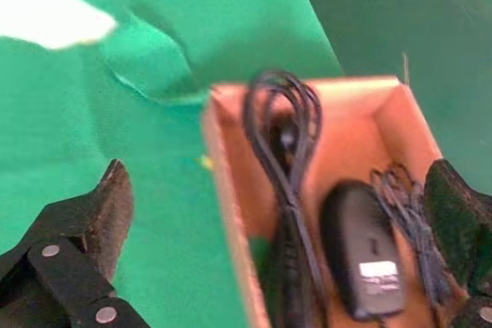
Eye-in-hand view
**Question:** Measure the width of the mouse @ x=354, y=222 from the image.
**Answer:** 5.7 centimeters.

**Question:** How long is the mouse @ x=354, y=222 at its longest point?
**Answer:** 10.8 centimeters.

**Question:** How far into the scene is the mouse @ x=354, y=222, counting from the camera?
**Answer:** 36.8 centimeters.

